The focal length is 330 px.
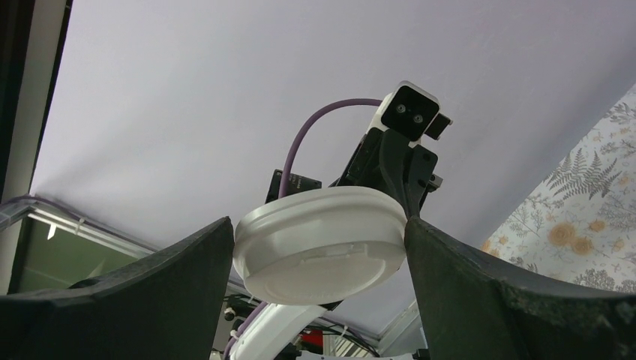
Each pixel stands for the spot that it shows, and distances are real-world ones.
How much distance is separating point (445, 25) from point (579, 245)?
0.431m

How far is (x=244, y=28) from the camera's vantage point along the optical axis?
1.879 feet

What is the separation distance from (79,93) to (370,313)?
0.838 metres

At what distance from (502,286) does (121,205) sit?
834mm

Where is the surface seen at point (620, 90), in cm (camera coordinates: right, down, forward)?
(55.3, -17.2, 59.3)

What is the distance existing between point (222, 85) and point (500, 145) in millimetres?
568

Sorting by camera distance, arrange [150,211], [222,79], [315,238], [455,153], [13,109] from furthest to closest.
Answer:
[13,109] > [150,211] > [455,153] > [222,79] > [315,238]

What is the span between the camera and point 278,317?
0.408 m

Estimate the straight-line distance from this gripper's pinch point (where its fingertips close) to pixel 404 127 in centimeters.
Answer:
18.2

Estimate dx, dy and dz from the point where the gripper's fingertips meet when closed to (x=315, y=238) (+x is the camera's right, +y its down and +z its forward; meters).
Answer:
(-0.001, 0.002, -0.027)

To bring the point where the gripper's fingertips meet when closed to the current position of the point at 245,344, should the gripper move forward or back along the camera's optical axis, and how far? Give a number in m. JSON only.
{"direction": "forward", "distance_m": 0.286}

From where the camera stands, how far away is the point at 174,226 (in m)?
0.761

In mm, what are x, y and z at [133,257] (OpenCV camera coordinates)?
(-455, 180, 782)

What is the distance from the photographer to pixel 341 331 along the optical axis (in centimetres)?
87.1

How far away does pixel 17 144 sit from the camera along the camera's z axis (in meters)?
2.098

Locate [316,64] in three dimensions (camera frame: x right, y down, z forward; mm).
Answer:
(-8, -220, 596)

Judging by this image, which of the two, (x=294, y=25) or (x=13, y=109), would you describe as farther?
(x=13, y=109)

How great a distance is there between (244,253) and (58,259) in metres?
3.352

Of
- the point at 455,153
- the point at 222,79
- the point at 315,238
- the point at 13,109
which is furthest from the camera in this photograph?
the point at 13,109

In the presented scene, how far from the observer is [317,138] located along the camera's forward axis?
65.4 centimetres

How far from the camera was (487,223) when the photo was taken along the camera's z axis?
2.416 feet

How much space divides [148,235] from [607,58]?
101.8 cm

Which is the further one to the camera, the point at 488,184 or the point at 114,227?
the point at 114,227

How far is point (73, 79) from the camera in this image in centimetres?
61.8

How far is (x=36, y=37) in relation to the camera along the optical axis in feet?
6.089

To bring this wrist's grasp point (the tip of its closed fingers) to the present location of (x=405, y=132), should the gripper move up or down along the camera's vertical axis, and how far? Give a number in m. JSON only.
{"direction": "up", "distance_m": 0.066}

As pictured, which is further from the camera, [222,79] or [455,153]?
[455,153]
